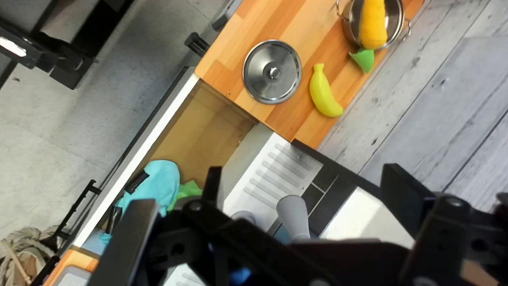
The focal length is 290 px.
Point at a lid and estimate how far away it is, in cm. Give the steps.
Pixel: (272, 66)
Opposite edges: (272, 40), (272, 103)
Apparent span = 103 - 40 = 63 px
Real span ~ 9.1 cm
Distance from the camera = focal length * real span / apparent span = 290 * 9.1 / 63 = 41.9 cm
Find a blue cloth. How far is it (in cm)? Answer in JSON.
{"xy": [159, 187], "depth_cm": 51.0}
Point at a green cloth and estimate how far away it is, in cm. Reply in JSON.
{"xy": [189, 190], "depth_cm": 51.5}
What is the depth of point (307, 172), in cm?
52.6
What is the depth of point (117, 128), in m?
0.929
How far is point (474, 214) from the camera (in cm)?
11.3
